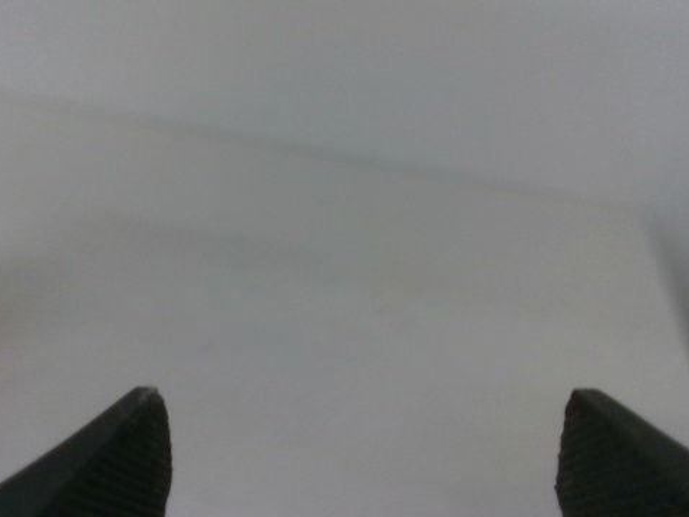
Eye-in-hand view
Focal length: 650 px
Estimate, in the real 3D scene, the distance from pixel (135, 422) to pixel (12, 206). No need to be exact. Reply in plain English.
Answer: Just about 464 millimeters.
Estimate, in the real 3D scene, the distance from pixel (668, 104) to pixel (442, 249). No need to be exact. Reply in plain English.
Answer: Just about 245 millimeters.
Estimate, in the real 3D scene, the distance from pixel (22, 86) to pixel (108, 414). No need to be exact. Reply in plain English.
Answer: Just about 662 millimeters.
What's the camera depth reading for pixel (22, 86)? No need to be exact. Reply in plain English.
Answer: Pixel (22, 86) sits about 661 millimeters away.
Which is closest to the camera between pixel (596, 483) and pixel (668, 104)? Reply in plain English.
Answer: Pixel (596, 483).
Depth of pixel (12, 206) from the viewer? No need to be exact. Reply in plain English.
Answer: About 500 millimeters.
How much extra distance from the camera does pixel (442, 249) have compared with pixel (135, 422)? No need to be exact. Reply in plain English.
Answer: It's 439 millimeters deeper.
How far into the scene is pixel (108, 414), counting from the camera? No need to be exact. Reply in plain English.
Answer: Depth: 101 millimeters.
